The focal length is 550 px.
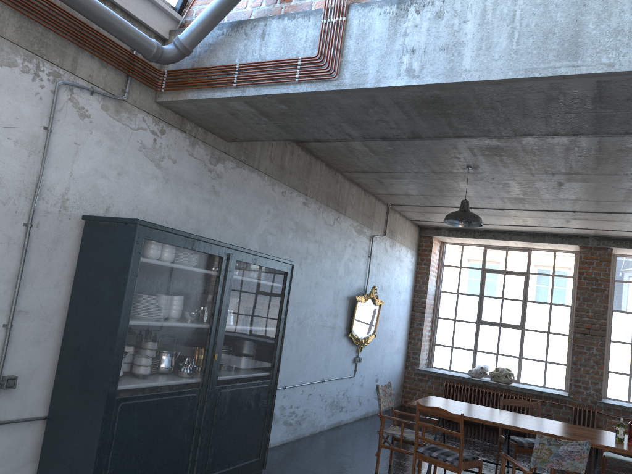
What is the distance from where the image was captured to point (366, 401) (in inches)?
390

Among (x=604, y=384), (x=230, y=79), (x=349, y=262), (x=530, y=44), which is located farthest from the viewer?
(x=604, y=384)

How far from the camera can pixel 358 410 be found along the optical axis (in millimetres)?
9587

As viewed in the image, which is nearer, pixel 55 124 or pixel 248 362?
pixel 55 124

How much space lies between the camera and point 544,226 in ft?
33.6

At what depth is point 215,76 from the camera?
454cm

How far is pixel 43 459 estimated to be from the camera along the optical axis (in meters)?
3.93

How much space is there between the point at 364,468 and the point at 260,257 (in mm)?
3092

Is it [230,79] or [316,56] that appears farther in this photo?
[230,79]

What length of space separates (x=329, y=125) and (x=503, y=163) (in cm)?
296

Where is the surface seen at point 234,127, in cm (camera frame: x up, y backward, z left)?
(105, -522, 77)

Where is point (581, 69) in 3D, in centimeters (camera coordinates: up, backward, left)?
(100, -326, -158)

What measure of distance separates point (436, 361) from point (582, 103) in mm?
9478

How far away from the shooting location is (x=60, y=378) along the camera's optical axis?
3994 mm

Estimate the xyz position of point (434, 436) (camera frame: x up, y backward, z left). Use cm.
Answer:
(-246, -674, -145)

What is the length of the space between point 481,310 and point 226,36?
9.31 m

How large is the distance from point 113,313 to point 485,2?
3.30 m

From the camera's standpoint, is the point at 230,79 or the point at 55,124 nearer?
the point at 55,124

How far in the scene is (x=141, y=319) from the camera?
406cm

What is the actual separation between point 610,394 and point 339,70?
384 inches

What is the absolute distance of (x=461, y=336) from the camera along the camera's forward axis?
12.2m

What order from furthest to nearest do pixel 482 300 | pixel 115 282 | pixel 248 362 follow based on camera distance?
pixel 482 300 → pixel 248 362 → pixel 115 282

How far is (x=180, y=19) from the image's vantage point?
4903 millimetres
